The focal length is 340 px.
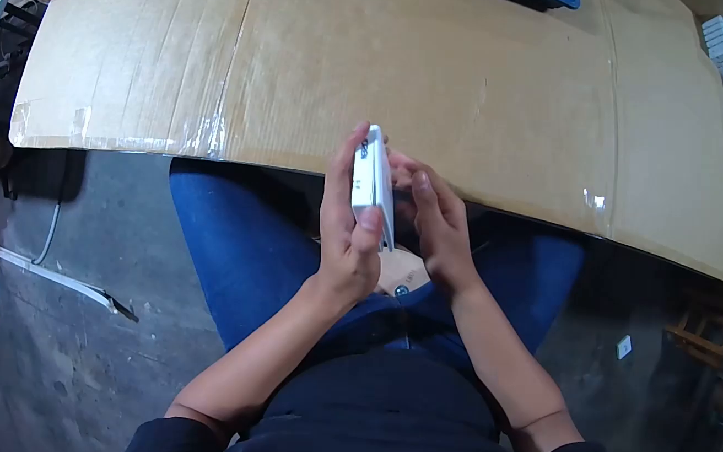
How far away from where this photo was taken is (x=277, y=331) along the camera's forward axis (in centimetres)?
33.9

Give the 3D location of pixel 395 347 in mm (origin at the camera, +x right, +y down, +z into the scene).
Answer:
(44, 148, 396)

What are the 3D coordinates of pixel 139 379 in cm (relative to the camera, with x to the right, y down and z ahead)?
(-98.8, 69.0, 117.8)

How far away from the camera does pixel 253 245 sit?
0.472 meters

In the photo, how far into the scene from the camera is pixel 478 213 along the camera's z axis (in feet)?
2.328

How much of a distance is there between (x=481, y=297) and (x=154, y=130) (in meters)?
0.502

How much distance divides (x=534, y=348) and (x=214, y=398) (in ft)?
1.578

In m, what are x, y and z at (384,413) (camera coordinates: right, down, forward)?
(0.028, 0.187, 0.304)

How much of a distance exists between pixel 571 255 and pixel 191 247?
62.8 cm

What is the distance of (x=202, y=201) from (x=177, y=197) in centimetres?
7.3

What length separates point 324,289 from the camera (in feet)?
1.079

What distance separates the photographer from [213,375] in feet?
1.083

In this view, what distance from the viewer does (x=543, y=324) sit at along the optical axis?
0.482 m

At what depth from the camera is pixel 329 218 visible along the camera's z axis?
301 millimetres

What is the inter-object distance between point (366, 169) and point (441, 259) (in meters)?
0.130

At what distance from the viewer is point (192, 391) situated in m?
0.326

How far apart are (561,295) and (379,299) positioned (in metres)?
0.312

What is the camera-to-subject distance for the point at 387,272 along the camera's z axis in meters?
0.587
